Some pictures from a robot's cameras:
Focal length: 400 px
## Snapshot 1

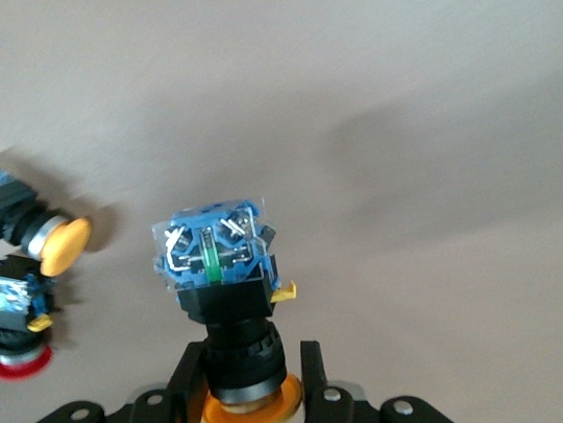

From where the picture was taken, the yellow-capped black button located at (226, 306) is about 5.0 inches away.
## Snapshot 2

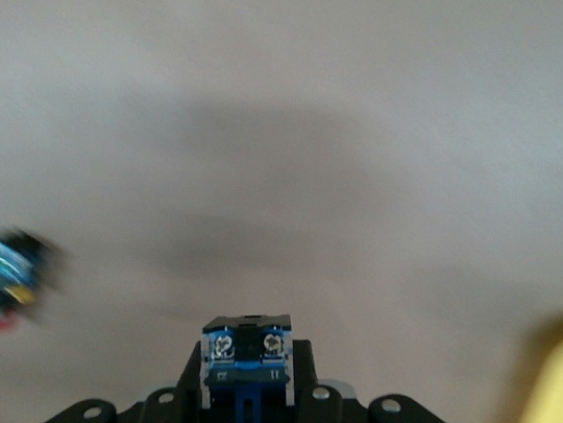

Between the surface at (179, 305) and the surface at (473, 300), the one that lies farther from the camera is the surface at (179, 305).
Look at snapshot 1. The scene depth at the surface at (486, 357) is 10.3 inches.
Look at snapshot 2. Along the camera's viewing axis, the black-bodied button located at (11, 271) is 12.2 inches out.
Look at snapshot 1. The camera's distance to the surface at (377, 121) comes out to 8.5 inches.
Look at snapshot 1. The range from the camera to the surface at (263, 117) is 8.8 inches.
